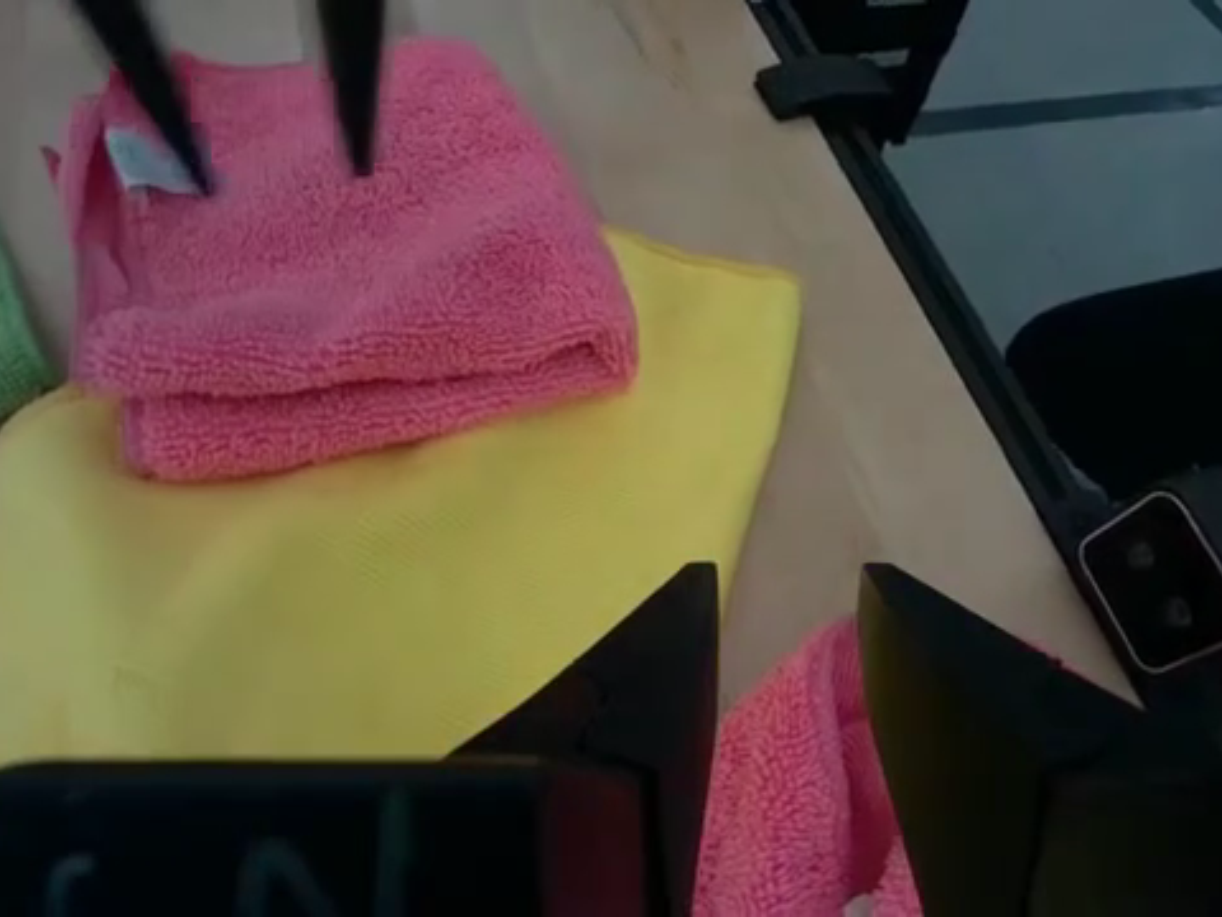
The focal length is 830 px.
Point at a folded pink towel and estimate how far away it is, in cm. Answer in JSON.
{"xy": [355, 255], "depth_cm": 24.7}
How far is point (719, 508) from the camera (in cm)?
25.0
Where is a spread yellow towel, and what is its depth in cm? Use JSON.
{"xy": [288, 599], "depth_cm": 20.6}
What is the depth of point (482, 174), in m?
0.265
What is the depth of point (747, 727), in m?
0.197
